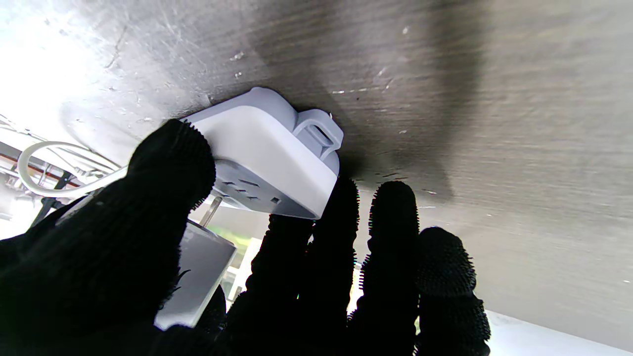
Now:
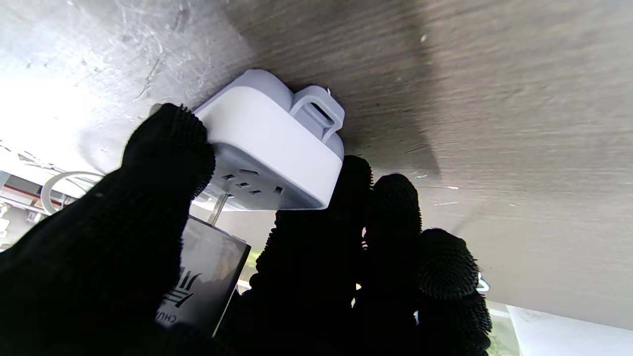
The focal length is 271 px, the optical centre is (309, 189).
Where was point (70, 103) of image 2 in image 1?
[39, 66]
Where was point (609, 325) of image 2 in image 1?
[573, 335]
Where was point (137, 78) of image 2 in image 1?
[105, 46]
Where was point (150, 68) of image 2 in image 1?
[117, 36]
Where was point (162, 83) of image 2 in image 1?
[132, 53]
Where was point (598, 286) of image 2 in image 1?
[567, 300]
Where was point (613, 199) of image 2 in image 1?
[593, 221]
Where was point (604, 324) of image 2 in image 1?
[569, 334]
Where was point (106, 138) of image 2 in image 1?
[81, 107]
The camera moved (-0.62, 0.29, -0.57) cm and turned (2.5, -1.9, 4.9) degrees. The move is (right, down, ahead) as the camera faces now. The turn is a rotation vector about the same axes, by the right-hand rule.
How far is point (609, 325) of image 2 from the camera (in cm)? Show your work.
Same point in image 1: (573, 335)
Lens distortion: too large to triangulate
Depth: about 30.2 cm
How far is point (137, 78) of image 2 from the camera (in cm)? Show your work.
Same point in image 1: (105, 46)
Lens distortion: small
Corrected for the turn = (105, 46) rotated by (-2.5, 1.9, -4.9) degrees = (112, 81)
Parallax in x = 112 - 137 = -25 px
Pixels from centre = 112 - 309 = -197 px
Depth = (focal length * move right - pixels from centre * move ahead) / parallax = (271 * (-0.62) - (-197) * (-0.57)) / (-25) = (-168.02 - 112.29) / (-25) = -280.31 / (-25) = 11.2 cm
